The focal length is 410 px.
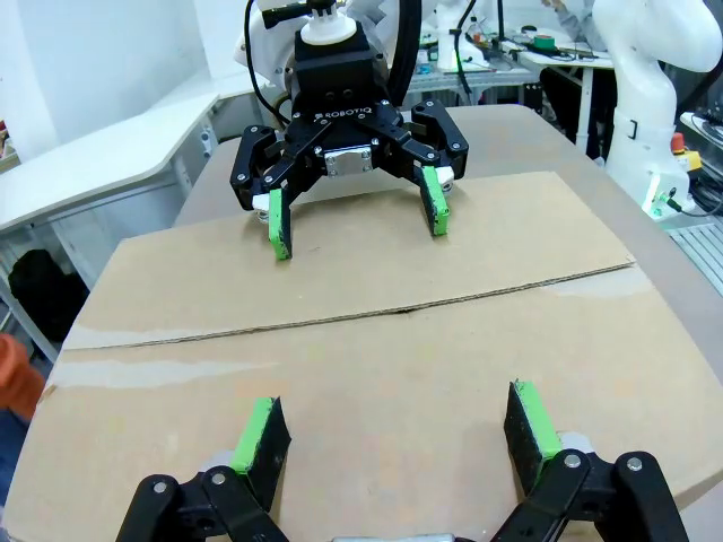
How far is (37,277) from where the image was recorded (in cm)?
141.3

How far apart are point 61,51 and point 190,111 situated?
33.97 inches

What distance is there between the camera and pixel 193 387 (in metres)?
0.164

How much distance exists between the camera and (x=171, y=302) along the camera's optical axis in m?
0.212

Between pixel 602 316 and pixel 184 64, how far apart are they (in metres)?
2.638

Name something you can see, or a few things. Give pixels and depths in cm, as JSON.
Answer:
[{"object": "box", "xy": [373, 340], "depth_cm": 17.4}]

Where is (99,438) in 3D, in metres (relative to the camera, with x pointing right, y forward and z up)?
(-0.114, 0.144, -0.071)

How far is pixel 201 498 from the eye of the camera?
0.300ft

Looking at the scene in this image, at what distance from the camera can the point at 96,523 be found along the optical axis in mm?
113

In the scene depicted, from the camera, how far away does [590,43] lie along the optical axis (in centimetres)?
178.2

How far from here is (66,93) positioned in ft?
4.049

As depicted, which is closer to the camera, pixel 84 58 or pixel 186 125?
pixel 186 125

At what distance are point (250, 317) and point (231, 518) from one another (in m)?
0.125

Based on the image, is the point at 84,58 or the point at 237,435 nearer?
the point at 237,435

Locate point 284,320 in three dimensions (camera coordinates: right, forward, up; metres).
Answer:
(-0.037, 0.191, -0.020)

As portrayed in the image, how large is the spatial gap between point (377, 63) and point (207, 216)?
13.10 inches

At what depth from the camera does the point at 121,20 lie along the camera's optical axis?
148.8 centimetres

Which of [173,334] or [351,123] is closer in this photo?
[173,334]
